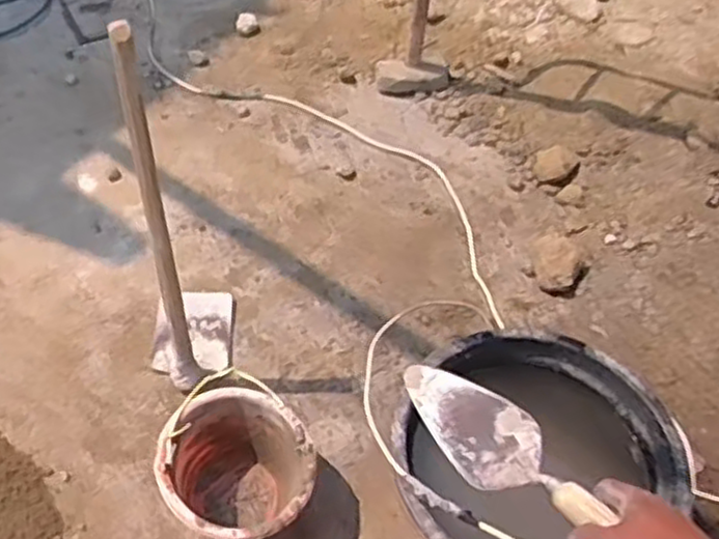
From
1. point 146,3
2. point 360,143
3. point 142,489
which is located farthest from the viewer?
point 146,3

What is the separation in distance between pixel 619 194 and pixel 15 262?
148.6cm

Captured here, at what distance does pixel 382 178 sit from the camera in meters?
2.025

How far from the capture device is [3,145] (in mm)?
2020

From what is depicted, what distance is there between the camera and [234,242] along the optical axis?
1862 mm

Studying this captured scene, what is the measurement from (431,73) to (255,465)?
1240 millimetres

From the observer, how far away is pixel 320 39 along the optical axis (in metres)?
2.317

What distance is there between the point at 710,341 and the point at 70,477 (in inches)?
53.69

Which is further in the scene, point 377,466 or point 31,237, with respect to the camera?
point 31,237

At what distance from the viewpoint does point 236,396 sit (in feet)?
4.662

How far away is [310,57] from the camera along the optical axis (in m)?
2.283

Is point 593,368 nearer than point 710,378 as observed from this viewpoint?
Yes

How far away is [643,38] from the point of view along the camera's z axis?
89.54 inches

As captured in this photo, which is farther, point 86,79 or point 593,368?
point 86,79

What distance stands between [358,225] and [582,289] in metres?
0.547

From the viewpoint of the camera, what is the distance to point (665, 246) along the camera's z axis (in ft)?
6.183

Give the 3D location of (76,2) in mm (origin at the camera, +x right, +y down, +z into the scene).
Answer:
(-877, -821, 2369)

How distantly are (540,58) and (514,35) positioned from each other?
0.107 meters

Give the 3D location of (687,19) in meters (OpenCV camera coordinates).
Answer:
(0.912, -0.697, 2.327)

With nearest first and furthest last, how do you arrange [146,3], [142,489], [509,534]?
[509,534] < [142,489] < [146,3]

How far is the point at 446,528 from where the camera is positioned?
1.266 m

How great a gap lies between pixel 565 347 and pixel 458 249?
1.521 ft

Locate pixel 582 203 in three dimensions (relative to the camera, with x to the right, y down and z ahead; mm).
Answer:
(543, -157, 1979)
